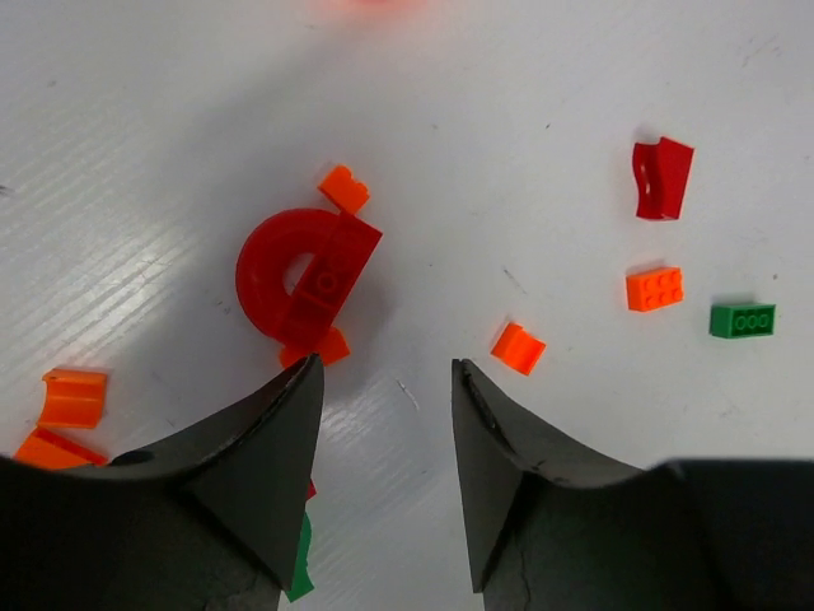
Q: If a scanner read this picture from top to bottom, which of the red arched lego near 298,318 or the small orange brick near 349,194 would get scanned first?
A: the small orange brick
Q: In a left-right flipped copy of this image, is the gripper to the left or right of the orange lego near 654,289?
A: right
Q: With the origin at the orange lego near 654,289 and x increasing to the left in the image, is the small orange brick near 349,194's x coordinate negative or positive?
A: positive
